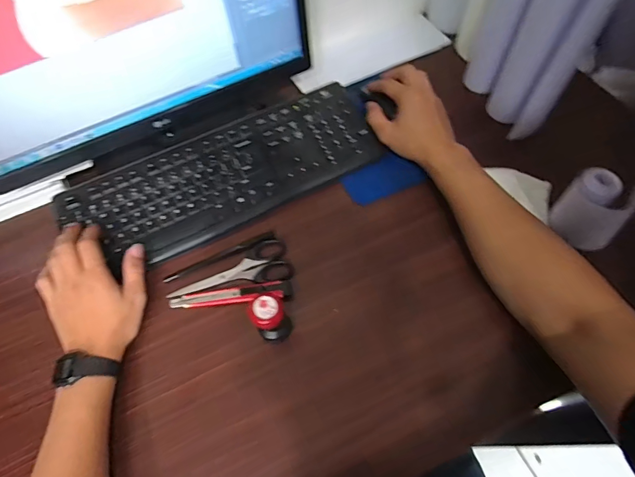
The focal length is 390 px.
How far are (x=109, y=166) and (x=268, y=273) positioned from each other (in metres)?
0.316

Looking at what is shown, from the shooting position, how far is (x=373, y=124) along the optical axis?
549mm

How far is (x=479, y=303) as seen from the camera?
18.84 inches

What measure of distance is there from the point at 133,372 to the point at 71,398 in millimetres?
64

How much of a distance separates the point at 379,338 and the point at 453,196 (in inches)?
7.52

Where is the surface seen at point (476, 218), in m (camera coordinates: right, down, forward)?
(0.179, -0.022, 0.455)

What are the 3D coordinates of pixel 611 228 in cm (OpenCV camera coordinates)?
(31.2, -1.0, 43.5)

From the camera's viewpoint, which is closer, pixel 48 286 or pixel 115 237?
pixel 48 286

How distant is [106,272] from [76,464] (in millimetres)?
191

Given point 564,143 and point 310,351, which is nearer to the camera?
point 310,351

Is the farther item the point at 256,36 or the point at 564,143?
the point at 564,143

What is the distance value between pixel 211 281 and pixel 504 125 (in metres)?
0.457

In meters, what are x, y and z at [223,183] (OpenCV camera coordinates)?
(-0.129, -0.075, 0.524)

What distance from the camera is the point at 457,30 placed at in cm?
65.0

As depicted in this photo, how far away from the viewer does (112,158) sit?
1.899ft

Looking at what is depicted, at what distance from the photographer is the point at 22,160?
17.73 inches

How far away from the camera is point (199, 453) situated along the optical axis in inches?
16.15

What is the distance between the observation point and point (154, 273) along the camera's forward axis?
483 millimetres

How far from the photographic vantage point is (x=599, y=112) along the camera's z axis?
62.2 cm

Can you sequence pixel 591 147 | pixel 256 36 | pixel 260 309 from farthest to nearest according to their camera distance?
pixel 591 147 → pixel 256 36 → pixel 260 309

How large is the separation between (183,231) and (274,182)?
0.449 ft

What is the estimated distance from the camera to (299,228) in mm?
504

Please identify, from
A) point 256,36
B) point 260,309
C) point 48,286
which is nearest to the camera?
point 260,309
